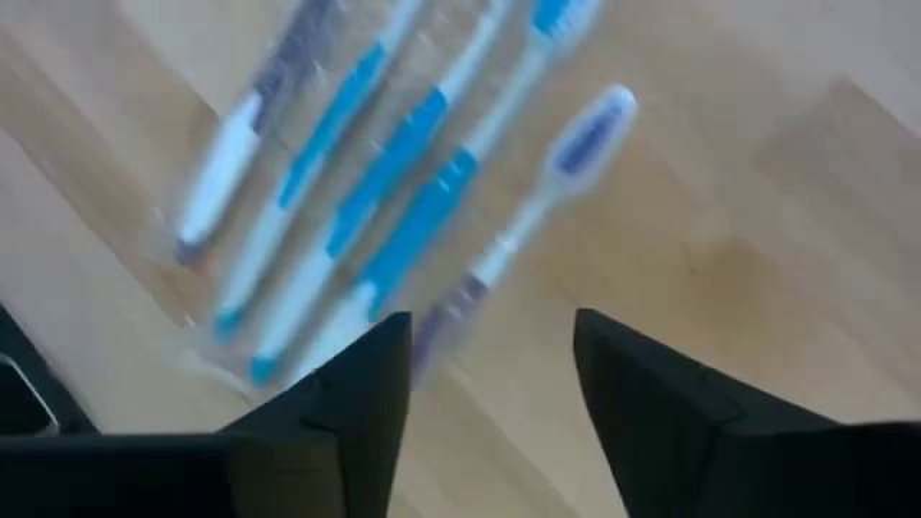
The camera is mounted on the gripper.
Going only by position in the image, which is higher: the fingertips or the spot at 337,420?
The fingertips are higher in the image.
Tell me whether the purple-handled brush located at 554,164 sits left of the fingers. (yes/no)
No
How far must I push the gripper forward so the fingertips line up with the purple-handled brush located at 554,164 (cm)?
Close to 5.0cm.
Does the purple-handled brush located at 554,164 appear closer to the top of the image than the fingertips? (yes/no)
Yes.
